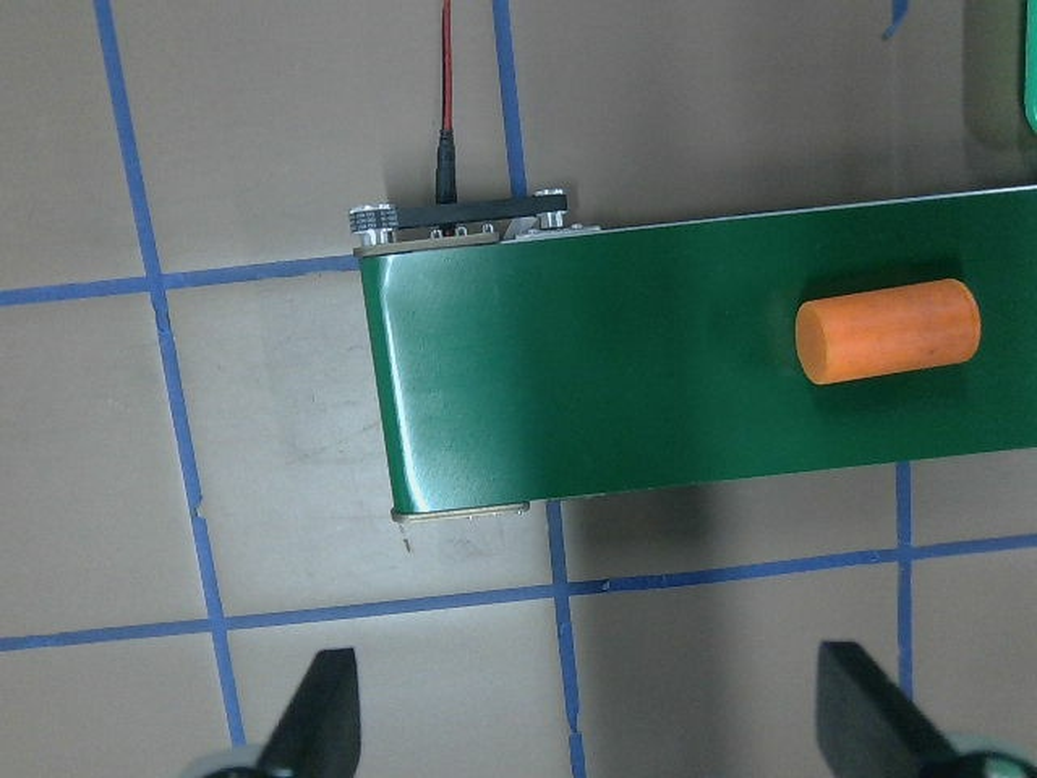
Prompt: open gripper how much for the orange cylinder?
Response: ~4.4 cm

